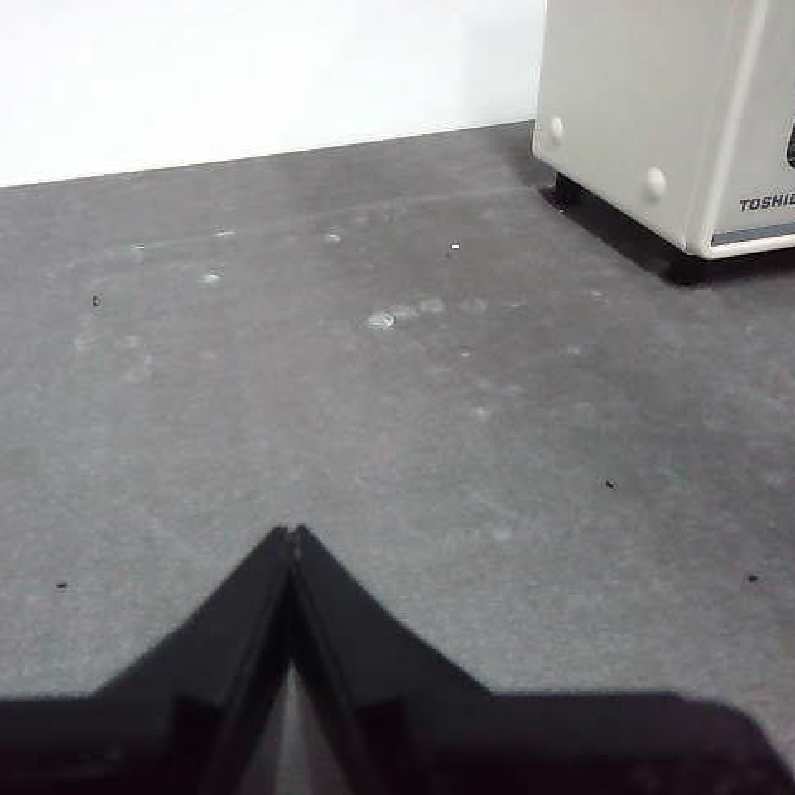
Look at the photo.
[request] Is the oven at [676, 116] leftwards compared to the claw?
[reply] no
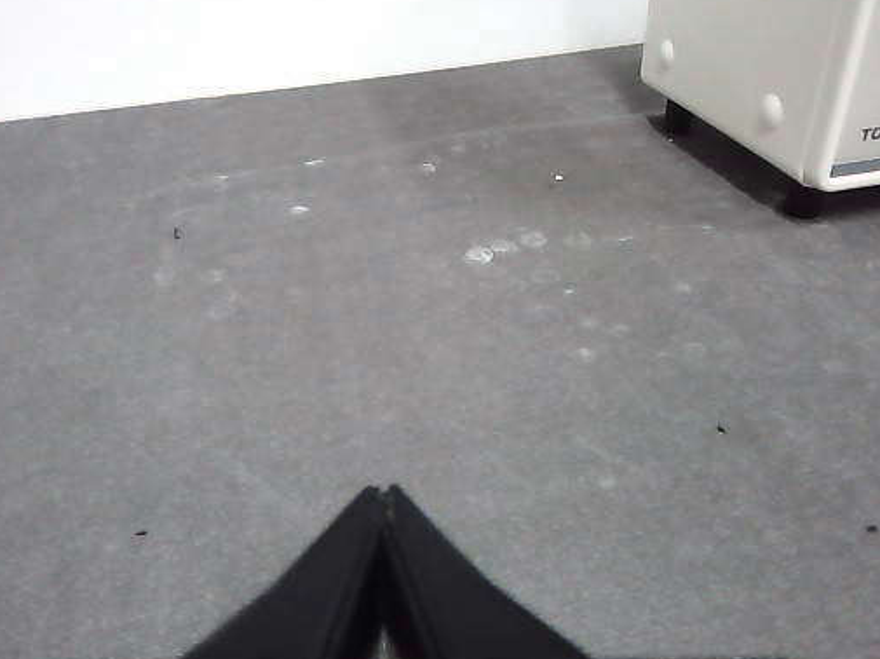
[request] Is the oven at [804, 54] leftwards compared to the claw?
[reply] no
